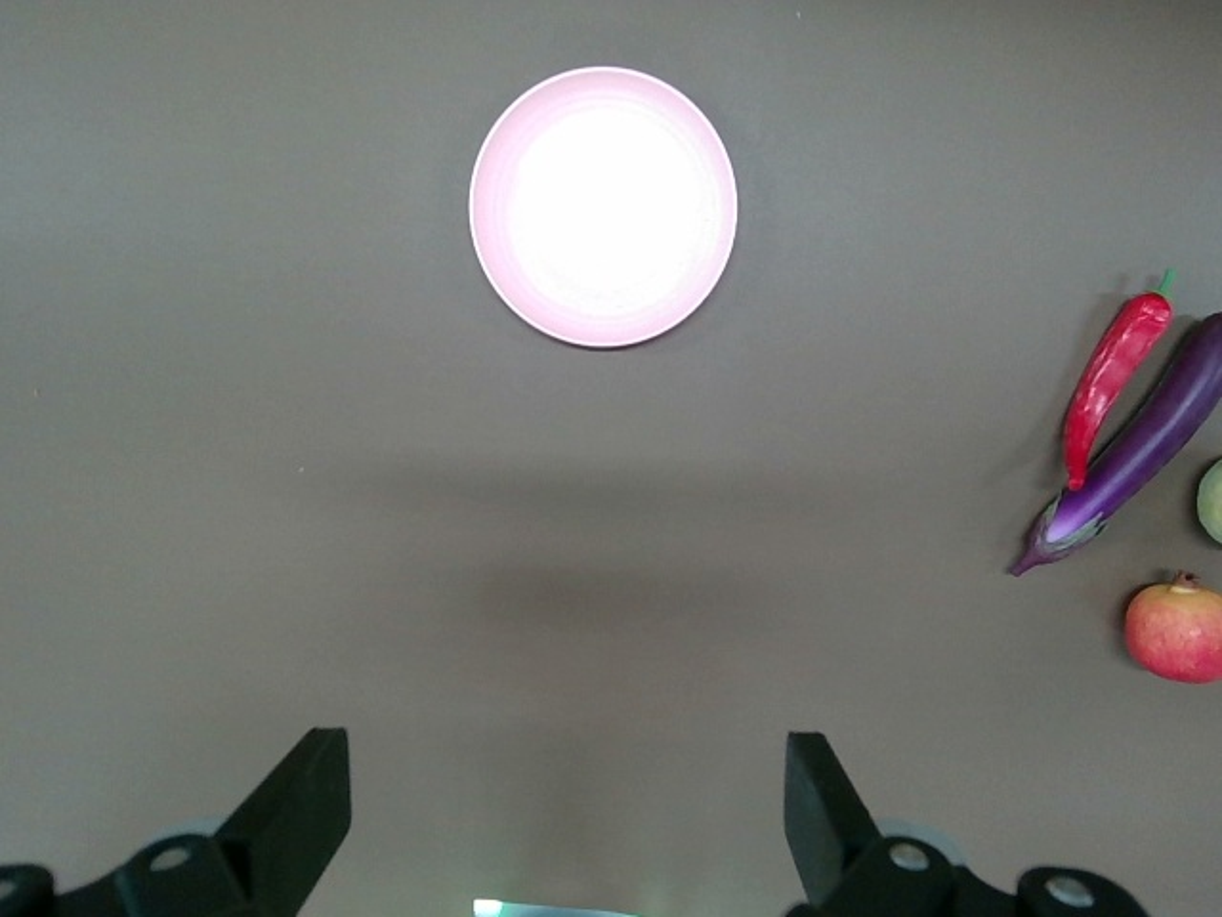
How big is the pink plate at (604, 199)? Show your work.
Real size: about 19.8 cm
Edge pixels: (603, 67), (603, 346)
Apparent size = 346 - 67 = 279 px
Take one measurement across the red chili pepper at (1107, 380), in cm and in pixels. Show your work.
Real size: about 16.3 cm
Edge pixels: (1065, 458), (1166, 272)
Apparent size = sqrt((1166 - 1065)^2 + (458 - 272)^2) = 212 px
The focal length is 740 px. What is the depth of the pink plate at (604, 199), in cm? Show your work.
Depth = focal length * real size / apparent size = 740 * 19.8 / 279 = 52.5 cm
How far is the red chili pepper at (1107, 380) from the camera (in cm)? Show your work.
Depth = focal length * real size / apparent size = 740 * 16.3 / 212 = 56.9 cm
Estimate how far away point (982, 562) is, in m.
0.62
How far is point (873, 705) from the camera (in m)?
0.64
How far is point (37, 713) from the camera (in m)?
0.66
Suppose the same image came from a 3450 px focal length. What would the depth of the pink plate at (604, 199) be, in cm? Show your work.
Depth = focal length * real size / apparent size = 3450 * 19.8 / 279 = 244.8 cm
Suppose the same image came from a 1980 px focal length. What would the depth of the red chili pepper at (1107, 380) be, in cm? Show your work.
Depth = focal length * real size / apparent size = 1980 * 16.3 / 212 = 152.2 cm
